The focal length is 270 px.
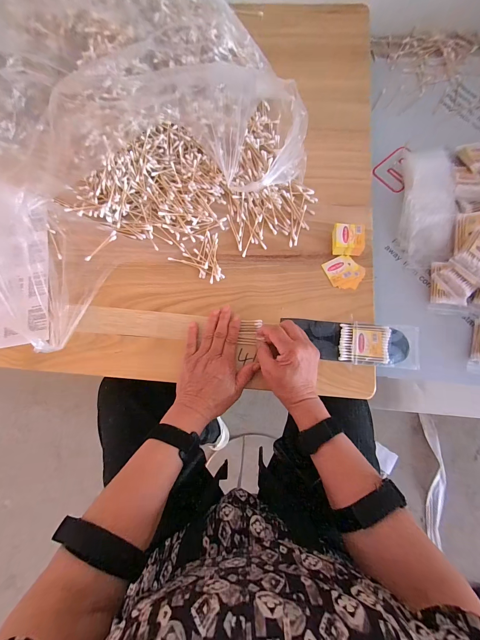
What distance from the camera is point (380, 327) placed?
1.371ft

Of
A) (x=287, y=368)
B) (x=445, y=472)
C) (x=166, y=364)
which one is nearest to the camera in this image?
(x=287, y=368)

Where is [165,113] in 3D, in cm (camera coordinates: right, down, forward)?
(-12.8, -35.4, 46.4)

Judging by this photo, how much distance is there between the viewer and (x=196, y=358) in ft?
1.300

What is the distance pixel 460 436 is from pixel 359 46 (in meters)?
1.043

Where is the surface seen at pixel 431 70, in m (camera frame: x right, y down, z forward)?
(0.402, -0.523, 0.569)

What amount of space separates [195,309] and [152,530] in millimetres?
281

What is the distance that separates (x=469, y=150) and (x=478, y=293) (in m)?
0.272

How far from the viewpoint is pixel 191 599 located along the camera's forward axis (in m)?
0.179

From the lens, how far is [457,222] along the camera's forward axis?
0.477 m

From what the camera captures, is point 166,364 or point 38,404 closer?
point 166,364

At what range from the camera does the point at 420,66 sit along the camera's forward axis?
1.875 feet

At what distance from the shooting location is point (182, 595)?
0.604 feet

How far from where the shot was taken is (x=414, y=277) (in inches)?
19.23

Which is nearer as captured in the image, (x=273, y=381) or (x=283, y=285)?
(x=273, y=381)

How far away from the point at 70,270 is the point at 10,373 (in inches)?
30.17

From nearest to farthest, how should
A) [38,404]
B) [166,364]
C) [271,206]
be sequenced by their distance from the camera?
[166,364], [271,206], [38,404]

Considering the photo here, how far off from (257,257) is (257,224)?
0.187ft

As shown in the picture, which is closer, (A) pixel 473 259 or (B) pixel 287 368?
(B) pixel 287 368

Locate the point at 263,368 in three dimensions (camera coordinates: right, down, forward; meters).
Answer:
(0.032, 0.067, 0.374)

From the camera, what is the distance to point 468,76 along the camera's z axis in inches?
21.91

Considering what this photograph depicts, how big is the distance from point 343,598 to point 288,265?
0.385m

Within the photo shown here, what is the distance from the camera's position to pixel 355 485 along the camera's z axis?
28.3 centimetres
